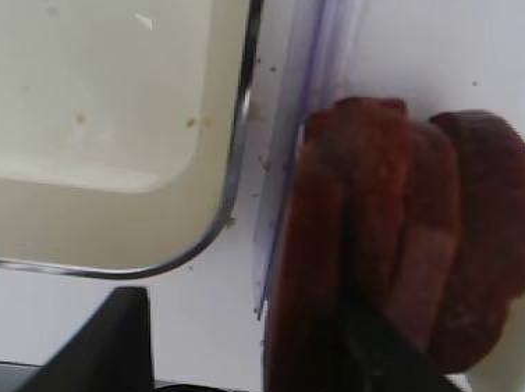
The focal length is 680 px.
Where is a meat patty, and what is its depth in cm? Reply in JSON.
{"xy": [490, 275], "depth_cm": 12.7}
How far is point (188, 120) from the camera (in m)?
0.17
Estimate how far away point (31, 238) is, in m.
0.17
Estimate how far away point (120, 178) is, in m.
0.18
